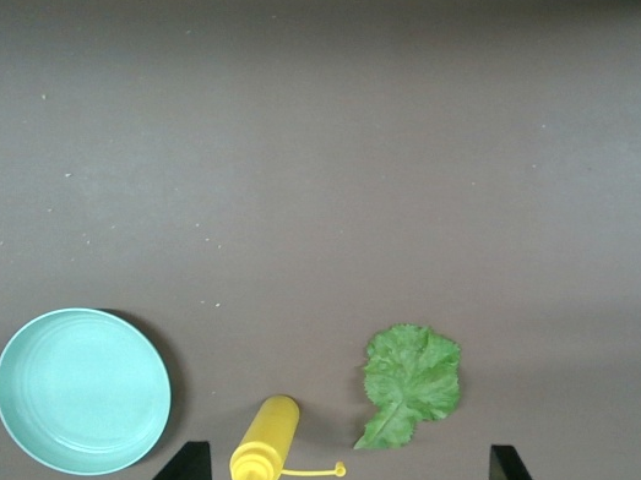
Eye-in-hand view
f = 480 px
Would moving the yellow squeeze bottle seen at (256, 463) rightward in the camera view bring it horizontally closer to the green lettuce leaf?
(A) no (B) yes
(B) yes
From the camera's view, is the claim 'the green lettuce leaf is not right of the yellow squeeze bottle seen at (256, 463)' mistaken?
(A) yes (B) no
(A) yes
